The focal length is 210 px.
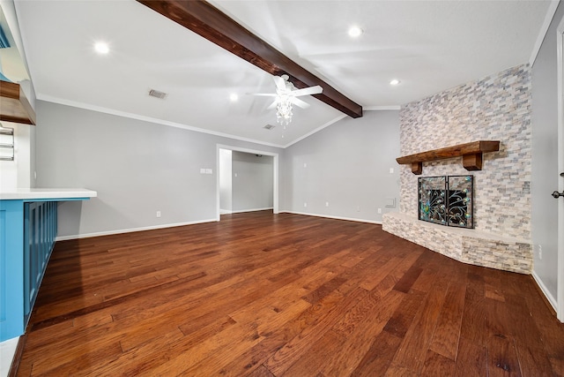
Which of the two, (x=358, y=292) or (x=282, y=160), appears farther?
(x=282, y=160)

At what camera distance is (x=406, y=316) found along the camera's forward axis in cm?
154

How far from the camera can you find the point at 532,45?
2.37 meters

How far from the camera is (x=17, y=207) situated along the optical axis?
1.25 meters

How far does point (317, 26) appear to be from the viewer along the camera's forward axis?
7.88 ft

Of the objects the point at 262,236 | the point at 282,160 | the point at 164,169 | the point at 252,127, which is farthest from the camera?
the point at 282,160

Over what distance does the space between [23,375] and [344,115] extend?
6.33 meters

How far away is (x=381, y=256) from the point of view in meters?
2.85

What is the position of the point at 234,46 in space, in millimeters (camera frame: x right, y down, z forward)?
(-595, -1790, 2605)

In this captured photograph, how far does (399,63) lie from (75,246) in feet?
18.5

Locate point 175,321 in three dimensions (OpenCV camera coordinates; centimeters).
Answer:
(-76, 95, 147)

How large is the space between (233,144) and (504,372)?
5.89 m

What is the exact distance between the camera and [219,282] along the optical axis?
208 centimetres

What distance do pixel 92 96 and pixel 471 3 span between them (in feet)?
17.4

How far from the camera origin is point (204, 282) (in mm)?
2061

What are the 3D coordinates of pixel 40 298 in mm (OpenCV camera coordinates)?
(-2054, 939, 1760)

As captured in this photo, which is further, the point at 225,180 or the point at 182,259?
the point at 225,180

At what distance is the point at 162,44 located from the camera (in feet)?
8.89

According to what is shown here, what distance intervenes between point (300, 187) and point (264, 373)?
598cm

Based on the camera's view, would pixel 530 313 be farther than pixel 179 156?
No

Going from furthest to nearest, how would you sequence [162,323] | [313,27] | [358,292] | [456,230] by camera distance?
[456,230] > [313,27] > [358,292] > [162,323]

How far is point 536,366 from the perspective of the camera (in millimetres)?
1120

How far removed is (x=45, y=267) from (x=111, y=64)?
2750 mm
